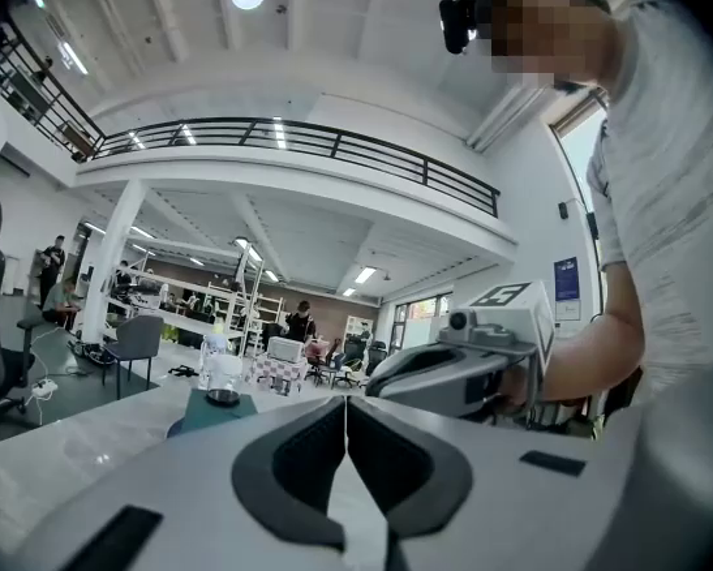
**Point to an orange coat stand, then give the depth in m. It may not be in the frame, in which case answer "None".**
None

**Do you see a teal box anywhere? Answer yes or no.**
Yes

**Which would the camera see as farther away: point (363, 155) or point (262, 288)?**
It would be point (262, 288).

